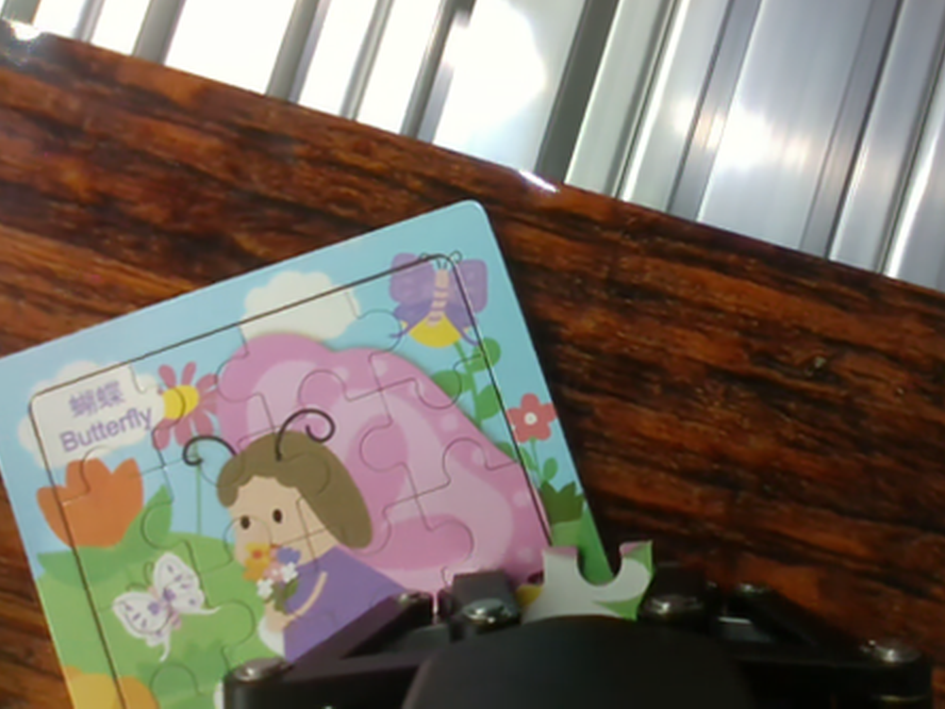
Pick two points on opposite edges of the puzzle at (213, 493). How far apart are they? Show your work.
Actual size: about 14.8 cm
Edges: (28, 553), (545, 388)
Size in the image = sqrt((545 - 28)^2 + (553 - 388)^2) = 543 px
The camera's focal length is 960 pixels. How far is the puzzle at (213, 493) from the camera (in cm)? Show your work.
Distance from the camera = focal length * actual size / size in the image = 960 * 14.8 / 543 = 26.2 cm
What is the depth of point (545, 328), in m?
0.28
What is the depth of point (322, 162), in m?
0.28
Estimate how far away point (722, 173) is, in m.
0.28
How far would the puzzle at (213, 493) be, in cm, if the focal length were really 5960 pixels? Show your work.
Distance from the camera = focal length * actual size / size in the image = 5960 * 14.8 / 543 = 162.4 cm
